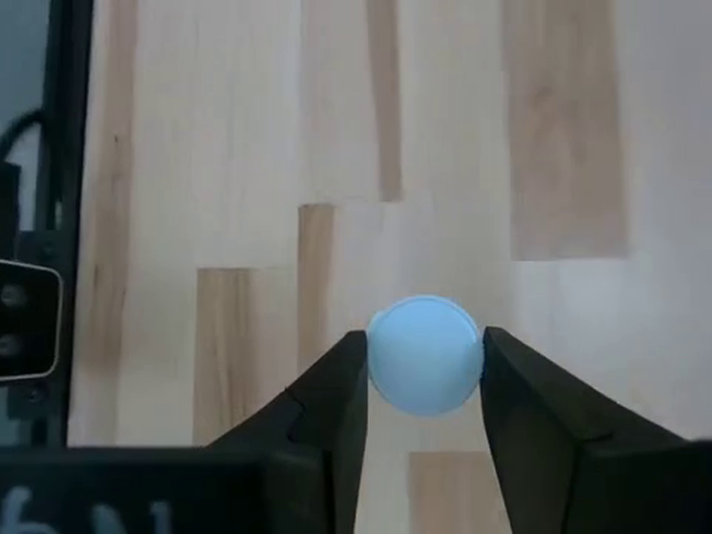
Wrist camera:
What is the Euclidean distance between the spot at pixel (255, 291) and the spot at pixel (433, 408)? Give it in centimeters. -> 11.7 centimetres
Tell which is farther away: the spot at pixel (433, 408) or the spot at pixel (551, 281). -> the spot at pixel (551, 281)
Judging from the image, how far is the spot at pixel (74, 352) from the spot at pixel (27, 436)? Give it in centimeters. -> 3.8 centimetres
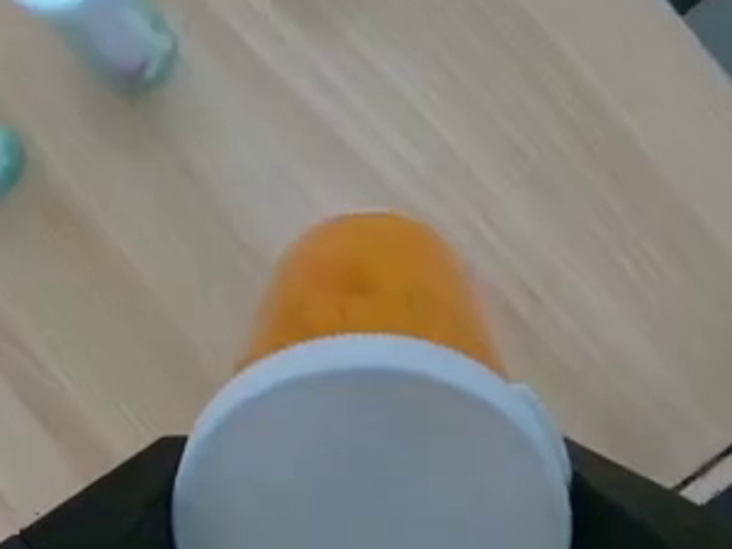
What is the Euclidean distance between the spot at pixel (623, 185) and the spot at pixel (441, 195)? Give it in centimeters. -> 4.7 centimetres
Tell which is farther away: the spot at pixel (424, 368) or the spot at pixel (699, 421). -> the spot at pixel (699, 421)
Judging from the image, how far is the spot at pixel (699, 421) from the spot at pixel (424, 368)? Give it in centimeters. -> 15.2 centimetres
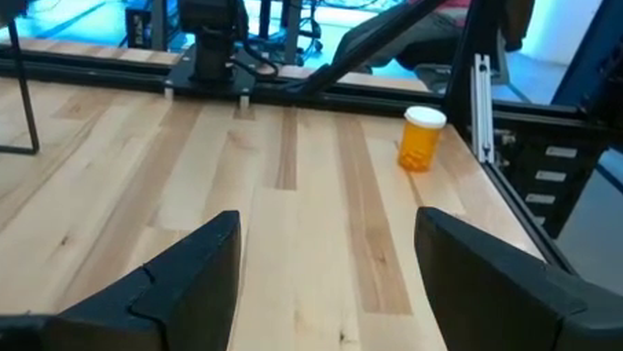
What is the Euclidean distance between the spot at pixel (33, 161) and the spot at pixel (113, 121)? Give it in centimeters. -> 11.7 centimetres
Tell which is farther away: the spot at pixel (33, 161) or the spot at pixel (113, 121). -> the spot at pixel (113, 121)
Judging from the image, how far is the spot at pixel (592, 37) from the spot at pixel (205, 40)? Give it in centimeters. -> 304.5 centimetres
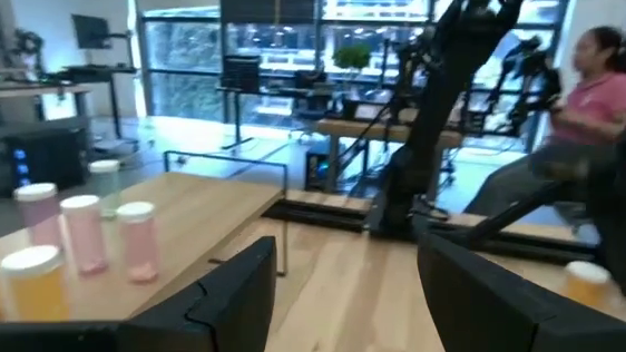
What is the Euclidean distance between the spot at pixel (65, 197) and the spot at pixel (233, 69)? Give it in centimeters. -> 218.6 centimetres
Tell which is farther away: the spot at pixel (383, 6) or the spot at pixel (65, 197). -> the spot at pixel (383, 6)
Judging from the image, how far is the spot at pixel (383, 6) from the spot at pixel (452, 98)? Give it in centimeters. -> 398.5 centimetres
